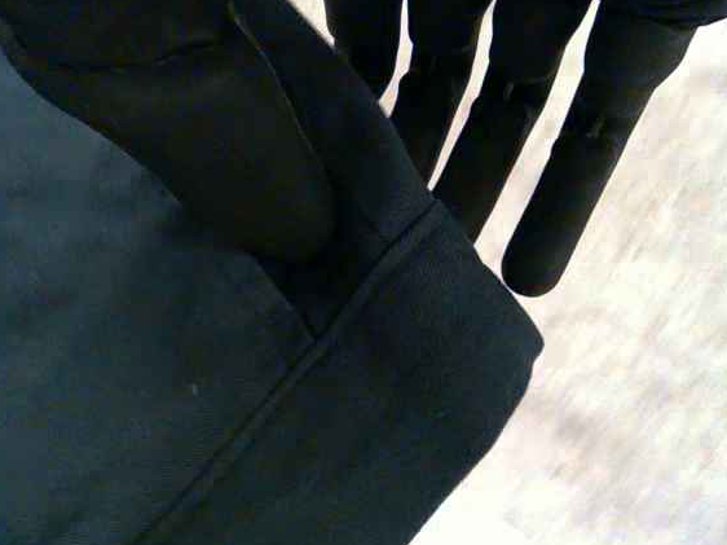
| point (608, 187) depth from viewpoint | 57 cm |
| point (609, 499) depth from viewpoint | 59 cm |
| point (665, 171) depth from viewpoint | 54 cm |
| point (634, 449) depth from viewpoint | 57 cm |
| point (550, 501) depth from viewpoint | 62 cm |
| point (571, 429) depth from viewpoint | 60 cm |
